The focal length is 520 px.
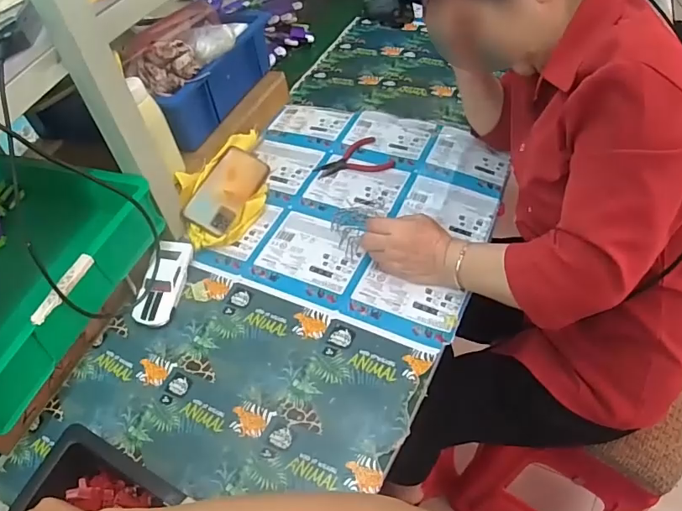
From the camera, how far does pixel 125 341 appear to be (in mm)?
617

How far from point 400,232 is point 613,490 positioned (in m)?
0.552

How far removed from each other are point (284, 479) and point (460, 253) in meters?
0.322

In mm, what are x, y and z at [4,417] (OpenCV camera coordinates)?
(-376, 177, 475)

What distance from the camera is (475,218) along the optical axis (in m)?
0.716

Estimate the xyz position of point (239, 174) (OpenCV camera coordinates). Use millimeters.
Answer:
(-148, -122, 762)

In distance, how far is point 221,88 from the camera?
782 millimetres

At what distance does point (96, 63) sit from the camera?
50.1 centimetres

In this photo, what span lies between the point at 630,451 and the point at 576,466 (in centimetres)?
11.4

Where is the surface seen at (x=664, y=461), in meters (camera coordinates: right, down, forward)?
(0.509, 0.277, 0.629)

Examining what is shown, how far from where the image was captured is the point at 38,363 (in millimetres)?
501

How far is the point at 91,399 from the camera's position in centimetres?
56.5

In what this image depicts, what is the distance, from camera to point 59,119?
0.816 m

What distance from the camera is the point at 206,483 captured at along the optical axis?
19.48 inches

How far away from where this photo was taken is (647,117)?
1.335 feet
